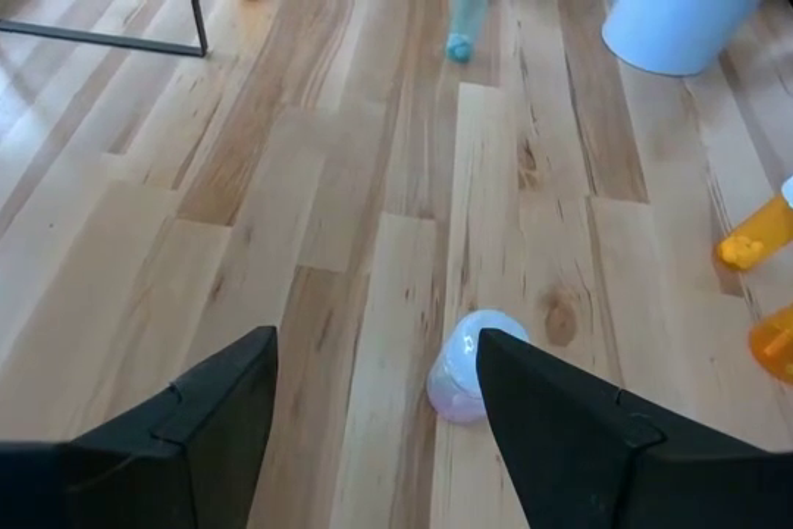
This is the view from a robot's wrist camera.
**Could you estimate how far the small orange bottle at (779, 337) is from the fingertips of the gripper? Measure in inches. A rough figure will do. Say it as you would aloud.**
Ten inches

